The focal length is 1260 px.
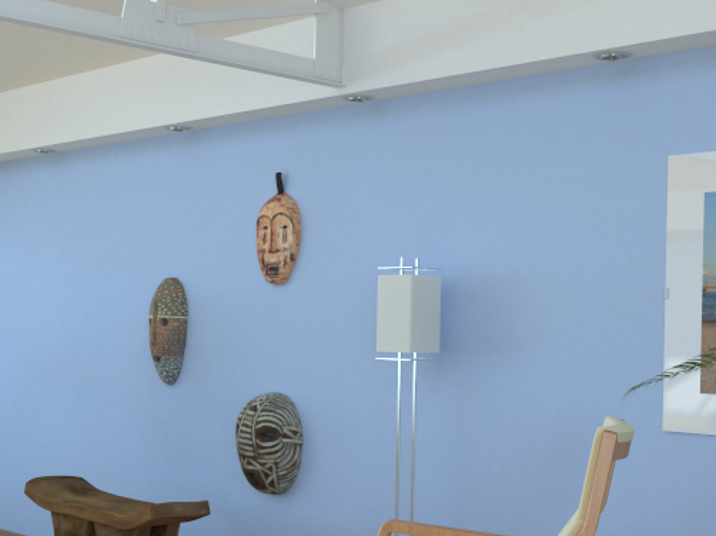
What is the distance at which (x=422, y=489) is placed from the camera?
511 centimetres

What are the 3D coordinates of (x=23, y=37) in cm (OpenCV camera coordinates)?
(-170, -117, 636)

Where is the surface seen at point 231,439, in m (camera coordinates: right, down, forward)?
(-0.60, 0.81, 5.93)

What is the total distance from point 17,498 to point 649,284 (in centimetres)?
424

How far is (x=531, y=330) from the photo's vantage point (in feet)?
15.7

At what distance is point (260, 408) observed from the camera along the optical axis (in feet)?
18.4

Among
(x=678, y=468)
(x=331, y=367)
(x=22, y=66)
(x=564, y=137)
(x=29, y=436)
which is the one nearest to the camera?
(x=678, y=468)

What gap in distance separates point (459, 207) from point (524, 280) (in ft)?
1.40

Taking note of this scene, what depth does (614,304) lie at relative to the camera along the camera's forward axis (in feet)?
15.0

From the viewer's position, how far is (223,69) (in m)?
5.79

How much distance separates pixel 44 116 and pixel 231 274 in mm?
1622

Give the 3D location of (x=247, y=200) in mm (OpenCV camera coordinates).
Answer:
(-520, -317, 5930)

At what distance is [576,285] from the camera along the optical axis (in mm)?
4672

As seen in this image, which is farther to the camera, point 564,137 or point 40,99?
point 40,99

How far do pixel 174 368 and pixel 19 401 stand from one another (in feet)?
4.99

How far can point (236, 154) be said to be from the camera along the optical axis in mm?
6003

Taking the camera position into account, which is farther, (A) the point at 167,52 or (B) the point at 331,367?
(B) the point at 331,367

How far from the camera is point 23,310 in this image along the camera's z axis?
7.25m

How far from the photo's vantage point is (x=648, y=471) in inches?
175

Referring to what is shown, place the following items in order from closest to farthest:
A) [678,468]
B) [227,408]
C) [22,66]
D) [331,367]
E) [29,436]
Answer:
[678,468] < [331,367] < [227,408] < [22,66] < [29,436]

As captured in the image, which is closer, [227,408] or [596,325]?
[596,325]

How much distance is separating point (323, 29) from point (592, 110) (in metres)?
1.18

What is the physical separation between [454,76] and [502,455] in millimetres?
1450
